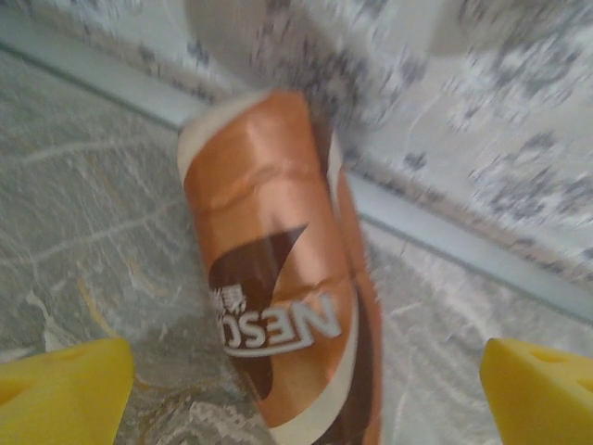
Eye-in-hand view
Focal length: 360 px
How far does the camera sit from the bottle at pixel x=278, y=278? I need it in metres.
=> approx. 0.102 metres
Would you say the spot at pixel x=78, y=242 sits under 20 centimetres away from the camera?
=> yes
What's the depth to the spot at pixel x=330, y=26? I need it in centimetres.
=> approx. 13.0 centimetres
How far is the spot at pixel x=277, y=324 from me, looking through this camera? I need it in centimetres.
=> approx. 10.2 centimetres
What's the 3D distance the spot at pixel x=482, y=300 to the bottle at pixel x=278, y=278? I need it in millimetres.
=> approx. 133 millimetres
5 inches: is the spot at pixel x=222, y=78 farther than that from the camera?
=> yes
